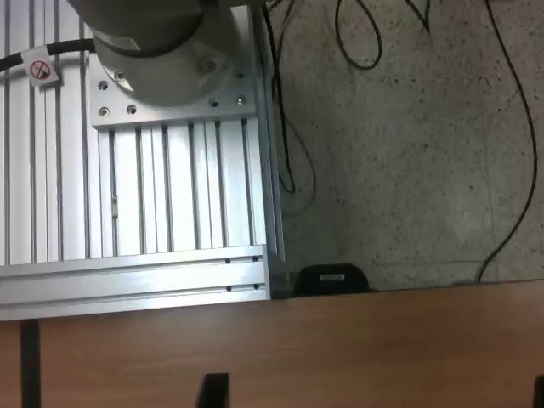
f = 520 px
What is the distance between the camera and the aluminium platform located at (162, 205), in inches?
23.2 inches
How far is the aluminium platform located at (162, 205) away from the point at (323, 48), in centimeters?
119.6 centimeters
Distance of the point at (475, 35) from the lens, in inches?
63.8 inches
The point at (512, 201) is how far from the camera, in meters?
1.546 meters
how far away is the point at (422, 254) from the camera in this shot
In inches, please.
60.5 inches
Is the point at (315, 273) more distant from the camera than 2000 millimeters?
no
